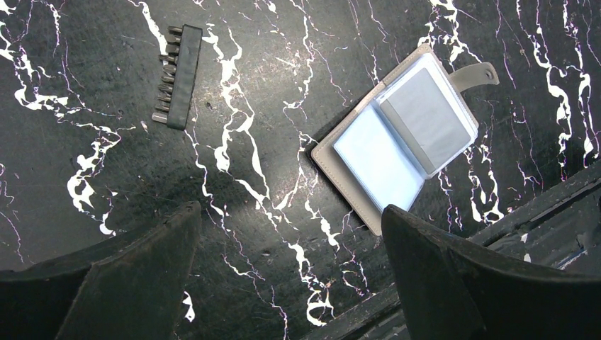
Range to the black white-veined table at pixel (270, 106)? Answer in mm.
Around 258 millimetres
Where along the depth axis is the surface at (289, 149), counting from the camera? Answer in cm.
Around 26.6 centimetres
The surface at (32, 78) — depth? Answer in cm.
Around 21.1 centimetres
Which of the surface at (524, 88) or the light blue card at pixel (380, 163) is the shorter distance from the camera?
The light blue card at pixel (380, 163)
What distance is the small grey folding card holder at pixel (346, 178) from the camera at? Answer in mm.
Around 263 millimetres
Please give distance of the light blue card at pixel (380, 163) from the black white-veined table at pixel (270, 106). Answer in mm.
Around 107 millimetres
